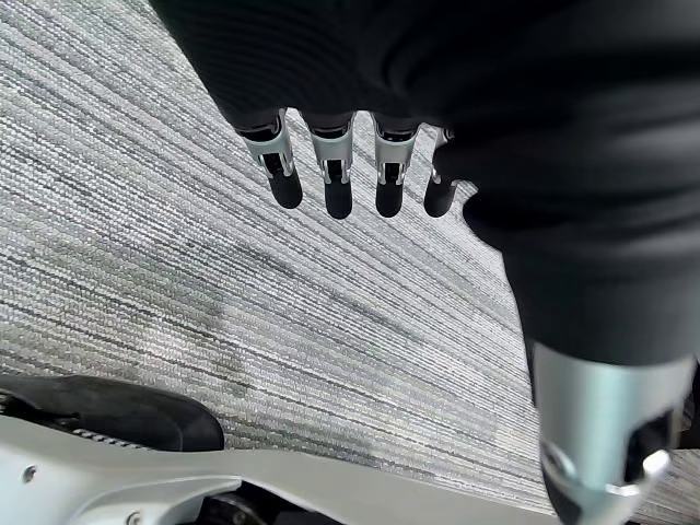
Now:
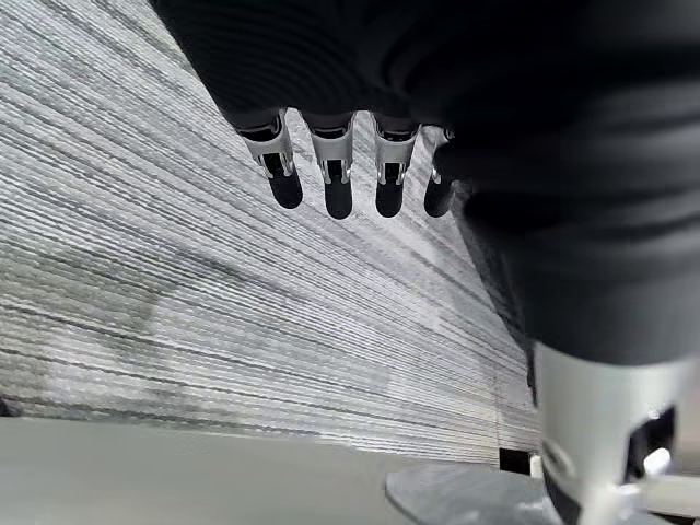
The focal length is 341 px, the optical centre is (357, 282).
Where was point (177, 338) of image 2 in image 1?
[328, 373]
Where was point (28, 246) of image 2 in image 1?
[237, 293]
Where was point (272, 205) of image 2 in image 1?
[399, 254]
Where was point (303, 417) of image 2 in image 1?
[421, 456]
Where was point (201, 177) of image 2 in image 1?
[348, 232]
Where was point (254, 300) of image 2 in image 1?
[383, 341]
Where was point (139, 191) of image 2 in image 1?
[306, 247]
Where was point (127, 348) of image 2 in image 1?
[295, 379]
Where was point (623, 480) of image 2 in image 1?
on the gripper
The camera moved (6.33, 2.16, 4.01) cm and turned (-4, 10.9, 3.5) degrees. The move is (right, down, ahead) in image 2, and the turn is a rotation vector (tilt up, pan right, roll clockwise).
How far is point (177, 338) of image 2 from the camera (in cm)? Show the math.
Same point in image 1: (328, 373)
Lens distortion: small
With the camera's turn undone = (328, 373) rotated by (4, -10.9, -3.5) degrees = (267, 354)
Disparity in x = 267 - 177 = 90 px
Pixels from centre = 267 - 357 = -90 px
Depth = (focal length * move right - pixels from centre * move ahead) / disparity = (341 * 6.33 - (-90) * 4.01) / 90 = (2158.53 - (-360.9)) / 90 = 2519.43 / 90 = 28.0 cm
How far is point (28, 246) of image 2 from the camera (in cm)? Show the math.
Same point in image 1: (237, 293)
Lens distortion: small
With the camera's turn undone = (237, 293) rotated by (4, -10.9, -3.5) degrees = (158, 279)
Disparity in x = 158 - 28 = 130 px
Pixels from centre = 158 - 357 = -199 px
Depth = (focal length * move right - pixels from centre * move ahead) / disparity = (341 * 6.33 - (-199) * 4.01) / 130 = (2158.53 - (-797.99)) / 130 = 2956.52 / 130 = 22.7 cm
